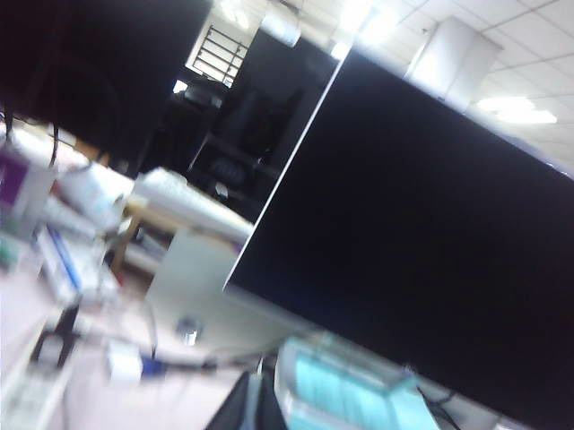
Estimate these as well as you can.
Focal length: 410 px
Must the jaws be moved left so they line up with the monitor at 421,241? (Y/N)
N.
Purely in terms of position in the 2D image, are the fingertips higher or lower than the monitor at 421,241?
Lower.
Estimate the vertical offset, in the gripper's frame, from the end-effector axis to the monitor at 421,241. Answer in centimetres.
18.3 down
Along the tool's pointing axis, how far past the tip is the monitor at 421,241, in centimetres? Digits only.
34.9
